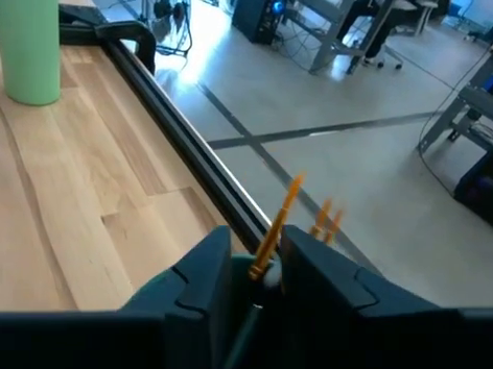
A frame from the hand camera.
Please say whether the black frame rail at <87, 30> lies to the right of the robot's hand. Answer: no
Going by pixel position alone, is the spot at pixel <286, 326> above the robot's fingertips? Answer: no
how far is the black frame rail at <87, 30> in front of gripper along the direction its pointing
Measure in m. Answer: approx. 0.388 metres
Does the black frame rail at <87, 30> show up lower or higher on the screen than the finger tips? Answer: higher
